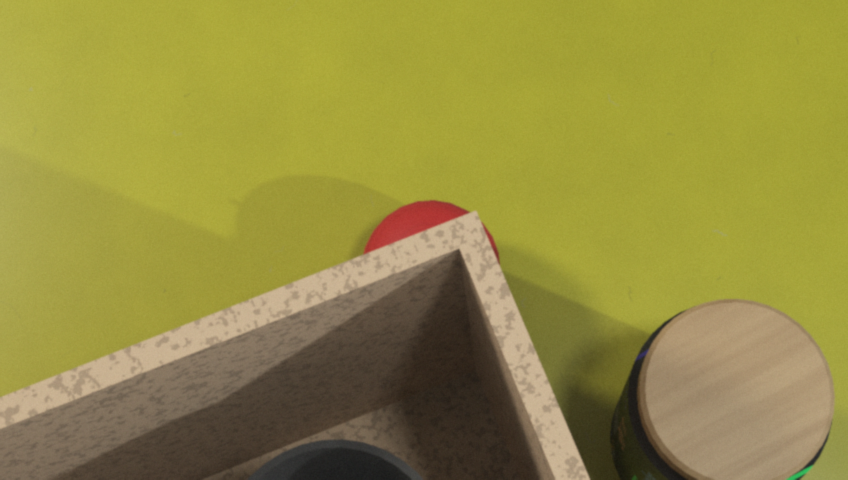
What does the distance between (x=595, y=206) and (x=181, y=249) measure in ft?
0.687

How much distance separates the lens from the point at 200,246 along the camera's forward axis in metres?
0.718

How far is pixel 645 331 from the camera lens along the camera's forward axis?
0.692 metres

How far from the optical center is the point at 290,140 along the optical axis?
0.731 metres

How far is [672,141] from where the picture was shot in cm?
71.8

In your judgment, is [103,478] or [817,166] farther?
[817,166]

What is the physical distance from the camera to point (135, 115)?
0.740 metres

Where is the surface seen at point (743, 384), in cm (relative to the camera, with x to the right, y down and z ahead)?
(12.2, 5.5, 54.5)

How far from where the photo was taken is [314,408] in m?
0.629

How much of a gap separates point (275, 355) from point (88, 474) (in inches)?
4.61

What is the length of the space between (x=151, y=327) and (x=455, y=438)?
0.162m

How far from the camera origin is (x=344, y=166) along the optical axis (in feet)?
2.378

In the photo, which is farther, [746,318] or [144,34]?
[144,34]

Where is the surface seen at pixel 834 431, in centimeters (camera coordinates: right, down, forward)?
(19.4, 9.1, 67.3)

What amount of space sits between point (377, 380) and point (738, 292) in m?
0.191

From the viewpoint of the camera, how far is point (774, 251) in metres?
0.699

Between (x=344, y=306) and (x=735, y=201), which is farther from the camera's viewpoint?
(x=735, y=201)

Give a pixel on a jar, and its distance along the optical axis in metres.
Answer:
[724, 398], 0.544 metres
